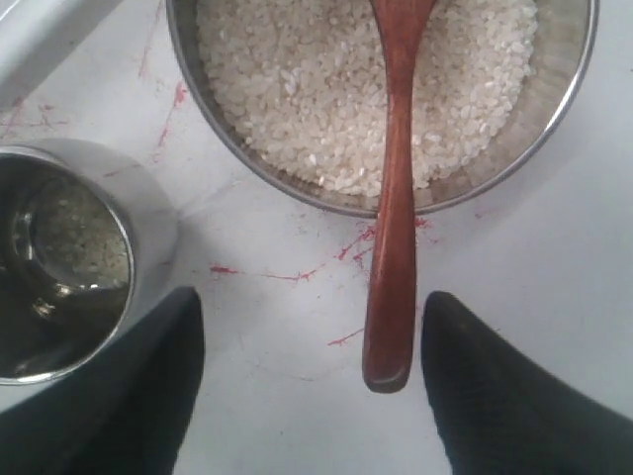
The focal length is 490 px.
Of the wooden spoon seen at (393,248) and the surface at (331,445), the camera is closer to the wooden spoon seen at (393,248).
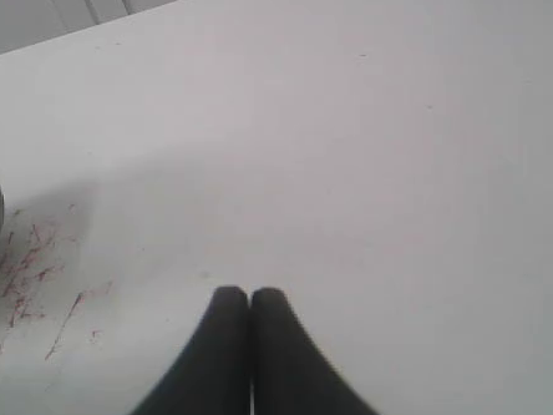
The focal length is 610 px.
Of the surface at (136,236) and the surface at (216,125), the camera is closer to the surface at (136,236).
